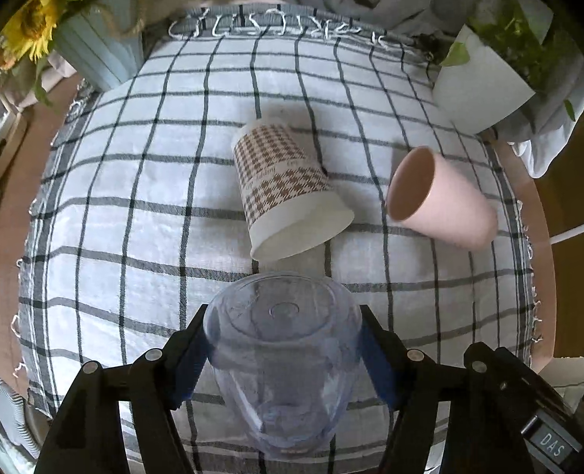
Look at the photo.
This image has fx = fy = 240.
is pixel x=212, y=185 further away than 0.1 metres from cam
yep

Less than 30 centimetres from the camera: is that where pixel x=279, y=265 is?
yep

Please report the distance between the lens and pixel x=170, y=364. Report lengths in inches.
2.6 inches

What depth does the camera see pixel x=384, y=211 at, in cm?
21.5 centimetres

